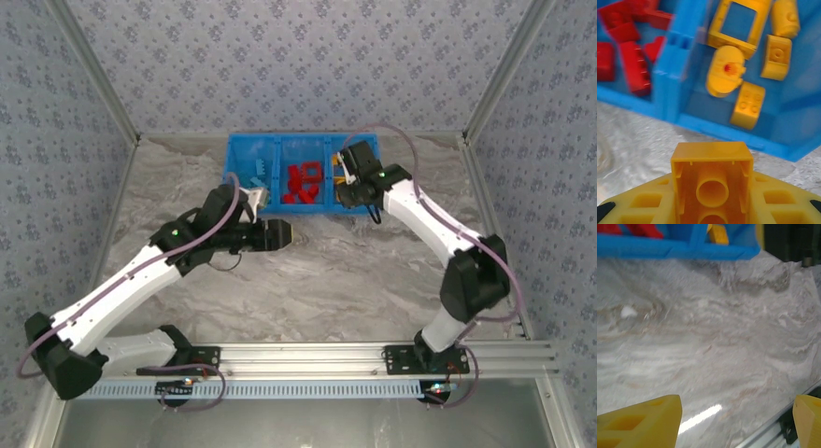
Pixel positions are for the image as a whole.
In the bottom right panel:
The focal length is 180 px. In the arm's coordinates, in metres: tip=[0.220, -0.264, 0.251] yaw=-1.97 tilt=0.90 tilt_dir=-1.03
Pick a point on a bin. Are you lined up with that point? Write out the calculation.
Bin: at (676, 251)
Going straight down, the gripper lands at: (645, 387)
Offset right in the image ≈ 0.014 m
Offset up in the image ≈ 0.209 m
Image right, in the arm's axes = (cos(yaw), sin(yaw)) = (cos(-1.97), sin(-1.97)) = (-0.389, -0.921)
Image up, in the arm's axes = (-sin(yaw), cos(yaw)) = (0.921, -0.389)
Move = offset right × image right + offset up × image up = 0.014 × (-0.389, -0.921) + 0.209 × (0.921, -0.389) = (0.187, -0.094) m
Target = tip + move = (0.220, -0.264) + (0.187, -0.094) = (0.407, -0.358) m
Distance to move = √(0.187² + (-0.094)²) = 0.209 m
Lined up (within 0.02 m)? 0.209 ≥ 0.02, so no
